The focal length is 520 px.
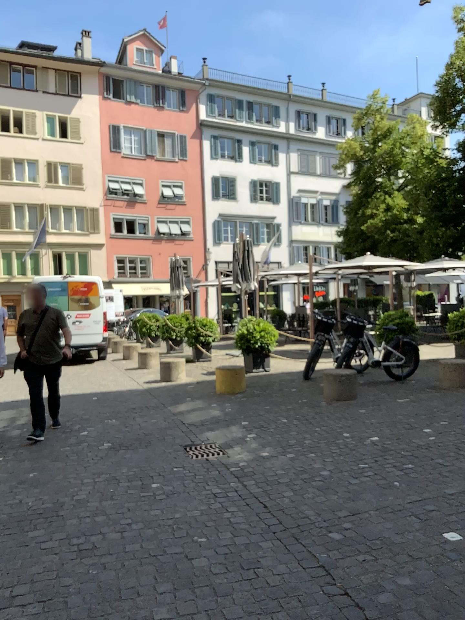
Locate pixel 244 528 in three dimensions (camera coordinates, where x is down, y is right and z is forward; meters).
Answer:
(1.40, 0.07, 3.32)

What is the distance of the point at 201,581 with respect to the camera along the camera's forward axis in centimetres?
268

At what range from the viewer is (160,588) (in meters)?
2.62

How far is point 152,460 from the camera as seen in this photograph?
15.9 ft

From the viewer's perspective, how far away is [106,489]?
13.4 ft

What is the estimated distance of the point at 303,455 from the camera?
15.9 ft

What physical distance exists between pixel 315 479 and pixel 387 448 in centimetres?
106

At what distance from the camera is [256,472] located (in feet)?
14.5

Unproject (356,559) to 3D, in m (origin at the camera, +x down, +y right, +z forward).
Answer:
(1.38, 0.67, 2.86)

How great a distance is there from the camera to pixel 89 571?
2789 mm

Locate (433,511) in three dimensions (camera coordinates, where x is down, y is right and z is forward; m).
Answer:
(1.33, 1.31, 3.41)

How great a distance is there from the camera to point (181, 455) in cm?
498

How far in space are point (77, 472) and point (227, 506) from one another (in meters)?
1.55

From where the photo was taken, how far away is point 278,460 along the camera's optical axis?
4.74 m
